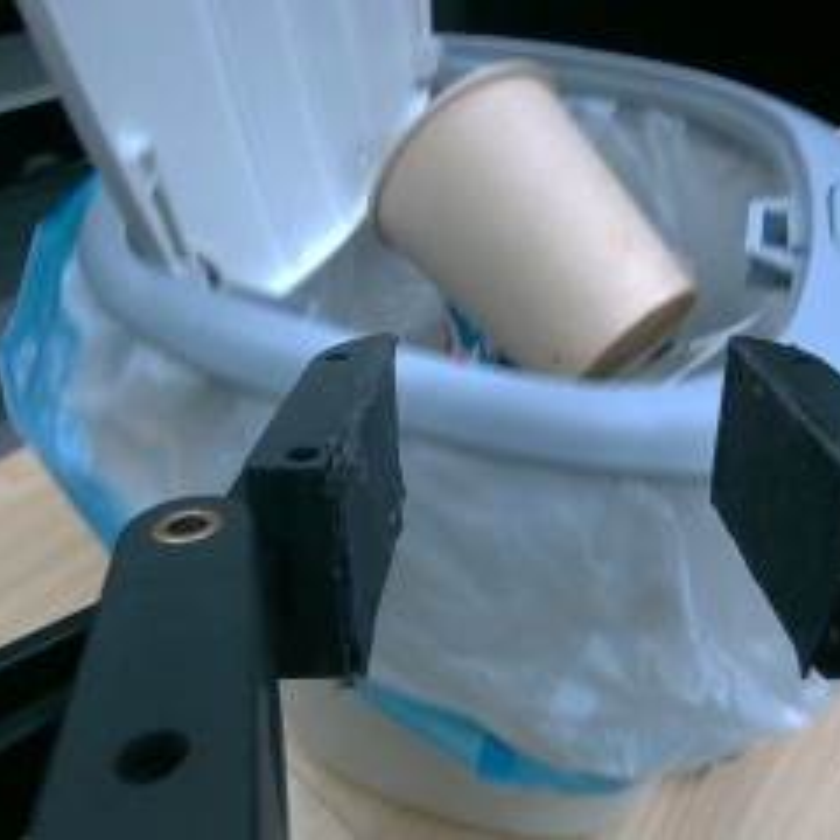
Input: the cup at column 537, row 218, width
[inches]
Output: 2.3 in
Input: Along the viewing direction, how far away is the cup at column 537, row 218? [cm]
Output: 20.5 cm
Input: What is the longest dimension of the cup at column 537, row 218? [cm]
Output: 9.0 cm
